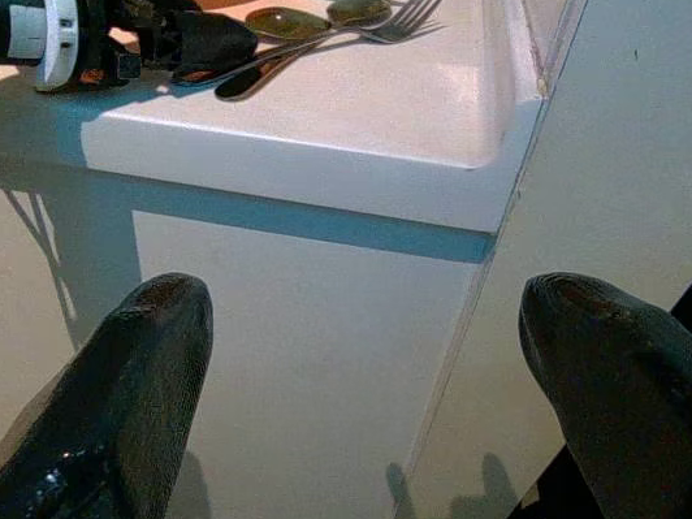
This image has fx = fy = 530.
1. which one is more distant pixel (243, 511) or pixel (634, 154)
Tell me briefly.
It's pixel (243, 511).
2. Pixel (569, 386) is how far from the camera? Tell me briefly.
Roughly 8.8cm from the viewpoint.
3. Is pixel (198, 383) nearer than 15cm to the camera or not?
yes
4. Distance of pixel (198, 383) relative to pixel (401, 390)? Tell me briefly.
It comes to 30.3cm.
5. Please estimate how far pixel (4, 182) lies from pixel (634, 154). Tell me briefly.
roughly 34.1cm
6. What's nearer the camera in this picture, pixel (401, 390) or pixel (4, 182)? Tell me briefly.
Pretty sure it's pixel (4, 182).
